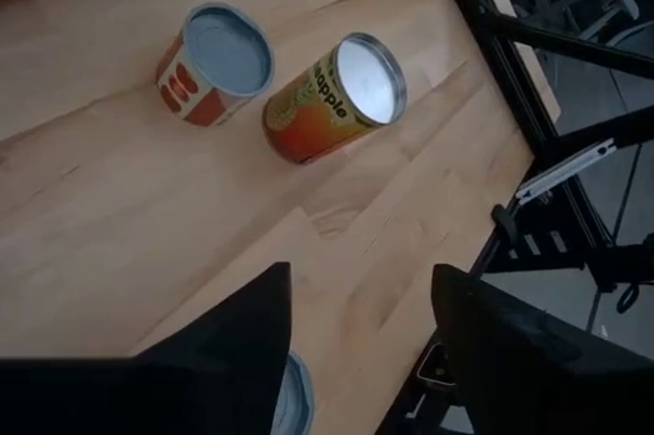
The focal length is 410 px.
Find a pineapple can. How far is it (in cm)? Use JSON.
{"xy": [345, 98], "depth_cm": 26.5}
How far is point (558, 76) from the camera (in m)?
3.118
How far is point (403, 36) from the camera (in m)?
0.489
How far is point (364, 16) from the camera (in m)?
0.449
